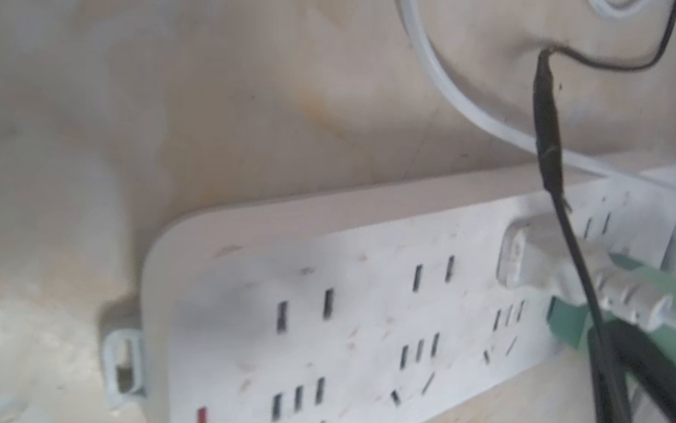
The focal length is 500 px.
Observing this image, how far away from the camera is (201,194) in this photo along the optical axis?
121mm

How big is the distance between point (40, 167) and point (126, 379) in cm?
5.8

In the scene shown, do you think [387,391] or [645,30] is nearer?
[387,391]

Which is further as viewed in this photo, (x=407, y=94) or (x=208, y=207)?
(x=407, y=94)

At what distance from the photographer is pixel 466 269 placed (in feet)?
0.510

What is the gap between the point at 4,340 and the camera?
109mm

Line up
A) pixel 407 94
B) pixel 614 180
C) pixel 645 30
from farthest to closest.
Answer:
pixel 645 30 > pixel 614 180 > pixel 407 94

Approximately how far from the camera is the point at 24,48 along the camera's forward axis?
0.295ft

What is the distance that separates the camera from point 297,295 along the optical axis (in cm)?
12.1

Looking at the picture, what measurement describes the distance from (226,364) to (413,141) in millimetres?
83

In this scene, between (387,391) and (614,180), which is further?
(614,180)

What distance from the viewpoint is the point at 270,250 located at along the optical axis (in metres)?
0.112

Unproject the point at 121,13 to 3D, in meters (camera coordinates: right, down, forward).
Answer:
(-0.043, -0.037, 0.096)

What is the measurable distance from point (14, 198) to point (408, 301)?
101 mm

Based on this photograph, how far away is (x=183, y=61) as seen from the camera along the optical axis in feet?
0.351

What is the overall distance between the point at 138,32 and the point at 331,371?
3.64 inches

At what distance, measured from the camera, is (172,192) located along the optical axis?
0.383ft

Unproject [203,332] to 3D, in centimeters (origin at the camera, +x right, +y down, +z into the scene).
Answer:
(-3.0, 2.5, 11.0)

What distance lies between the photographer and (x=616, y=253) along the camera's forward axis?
0.201 meters

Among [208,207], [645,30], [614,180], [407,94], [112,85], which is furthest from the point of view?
[645,30]

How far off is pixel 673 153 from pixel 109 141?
0.282 m

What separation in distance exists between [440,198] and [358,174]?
25 millimetres

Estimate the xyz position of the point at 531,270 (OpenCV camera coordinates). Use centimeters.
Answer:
(6.2, 1.8, 16.3)
